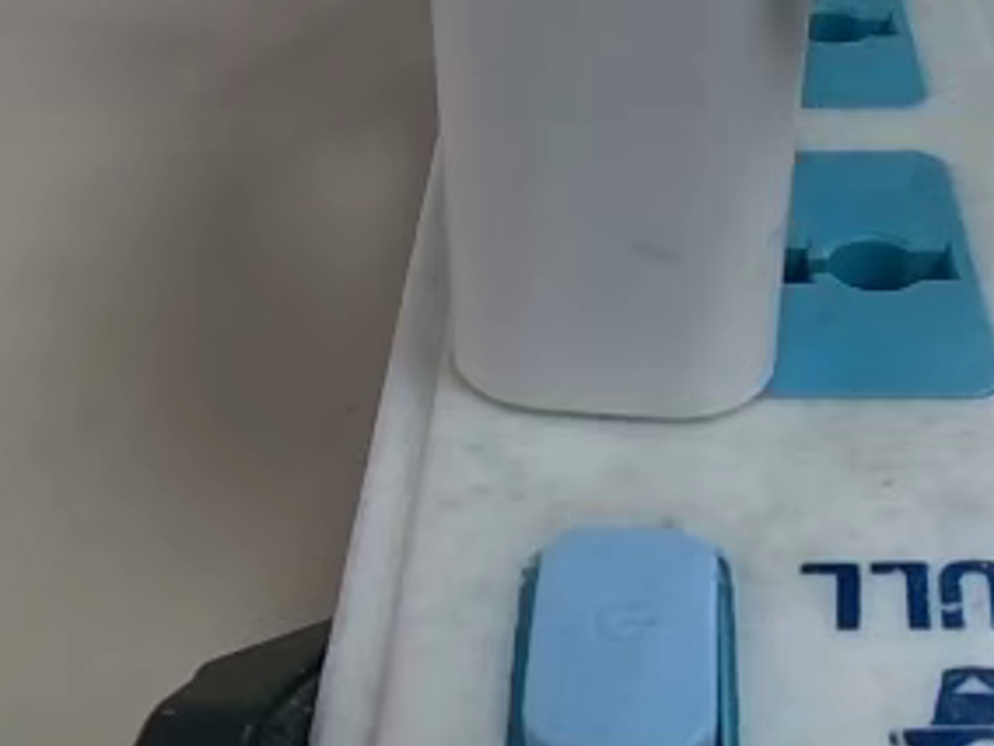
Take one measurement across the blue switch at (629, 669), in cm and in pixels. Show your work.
Physical size ≈ 1.2 cm
Edges: (523, 661), (722, 676)
Size in the image = sqrt((722 - 523)^2 + (676 - 661)^2) = 200 px
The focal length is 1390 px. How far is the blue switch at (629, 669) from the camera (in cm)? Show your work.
Distance from the camera = focal length * physical size / size in the image = 1390 * 1.2 / 200 = 8.3 cm
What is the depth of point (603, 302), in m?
0.093
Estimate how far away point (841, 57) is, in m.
0.138
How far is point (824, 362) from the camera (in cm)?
10.4
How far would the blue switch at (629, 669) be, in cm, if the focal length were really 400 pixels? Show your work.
Distance from the camera = focal length * physical size / size in the image = 400 * 1.2 / 200 = 2.4 cm
